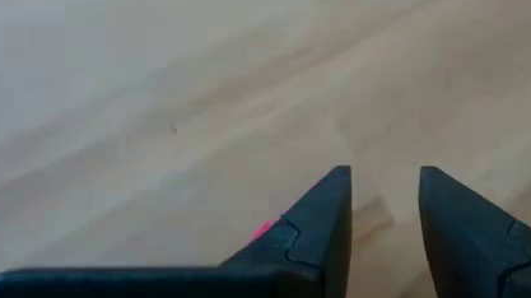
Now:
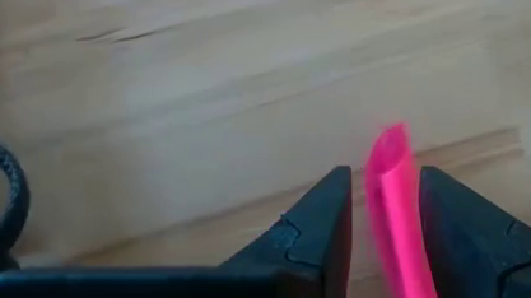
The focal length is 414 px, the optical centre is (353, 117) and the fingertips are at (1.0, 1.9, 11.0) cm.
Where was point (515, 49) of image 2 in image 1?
[364, 121]
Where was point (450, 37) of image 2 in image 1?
[302, 124]
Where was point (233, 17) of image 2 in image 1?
[75, 159]
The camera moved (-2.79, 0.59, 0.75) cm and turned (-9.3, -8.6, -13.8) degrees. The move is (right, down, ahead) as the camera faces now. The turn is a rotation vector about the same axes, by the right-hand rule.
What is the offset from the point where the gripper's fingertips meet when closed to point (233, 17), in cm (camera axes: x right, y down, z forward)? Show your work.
Same point in image 1: (75, 159)
Lens distortion: small
Without the rotation = (75, 159) rotated by (9.3, 8.6, 13.8) degrees = (161, 36)
Disparity in x = 161 - 233 = -72 px
Pixels from centre = 161 - 353 = -192 px
Depth = (focal length × move right - pixels from centre × move ahead) / disparity = (414 × (-2.79) - (-192) × 0.75) / (-72) = (-1155.06 - (-144)) / (-72) = -1011.06 / (-72) = 14.0 cm
Right of the camera = (x - centre x) × depth / focal length = (233 - 353) × 14.0 / 414 = -4.1 cm
Down from the camera = (y - centre y) × depth / focal length = (17 - 117) × 14.0 / 414 = -3.4 cm
From the fingertips = (right, down, depth) - fingertips = (-4.1, -3.4, 14.0) - (1.0, 1.9, 11.0) = (-5.1, -5.3, 3.0) cm
Between the fingers? no
